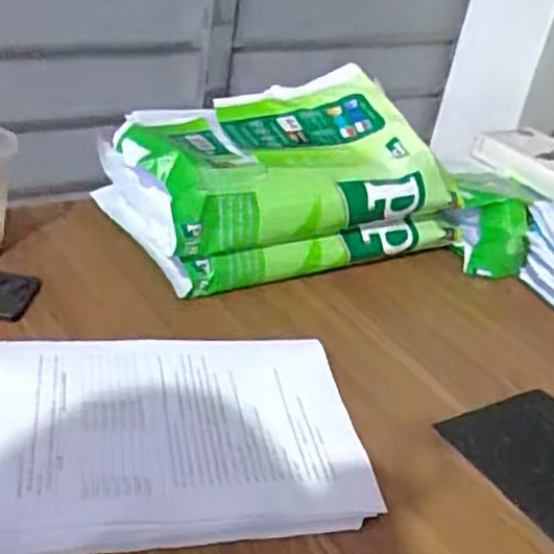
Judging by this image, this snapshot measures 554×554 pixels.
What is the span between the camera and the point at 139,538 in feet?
1.595

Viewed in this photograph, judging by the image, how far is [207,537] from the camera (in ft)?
1.627

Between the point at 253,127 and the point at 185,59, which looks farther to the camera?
the point at 185,59

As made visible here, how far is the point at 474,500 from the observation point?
55.5cm

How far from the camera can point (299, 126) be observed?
852mm

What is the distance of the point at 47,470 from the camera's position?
0.515 meters

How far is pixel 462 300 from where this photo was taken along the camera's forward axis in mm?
830

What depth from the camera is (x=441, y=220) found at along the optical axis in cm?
87.9

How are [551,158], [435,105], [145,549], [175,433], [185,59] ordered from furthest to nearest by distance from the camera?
[435,105], [185,59], [551,158], [175,433], [145,549]

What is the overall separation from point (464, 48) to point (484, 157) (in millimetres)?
1074

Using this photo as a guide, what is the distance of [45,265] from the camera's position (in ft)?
2.507

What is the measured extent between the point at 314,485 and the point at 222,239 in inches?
10.99

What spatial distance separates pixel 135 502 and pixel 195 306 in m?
0.271

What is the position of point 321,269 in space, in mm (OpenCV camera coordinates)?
(49, -8, 821)

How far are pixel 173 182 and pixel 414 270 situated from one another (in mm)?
316

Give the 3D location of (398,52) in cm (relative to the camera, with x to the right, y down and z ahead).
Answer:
(28.9, -53.6, 180.0)

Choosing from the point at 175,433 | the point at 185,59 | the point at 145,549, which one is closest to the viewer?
the point at 145,549

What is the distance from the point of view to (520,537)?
1.768ft

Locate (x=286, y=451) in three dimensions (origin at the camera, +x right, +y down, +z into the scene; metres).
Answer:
(0.007, 0.133, 0.561)

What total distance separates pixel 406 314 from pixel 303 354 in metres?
0.165

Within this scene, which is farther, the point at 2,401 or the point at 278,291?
the point at 278,291

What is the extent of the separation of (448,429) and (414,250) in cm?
28.2

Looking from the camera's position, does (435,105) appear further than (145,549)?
Yes
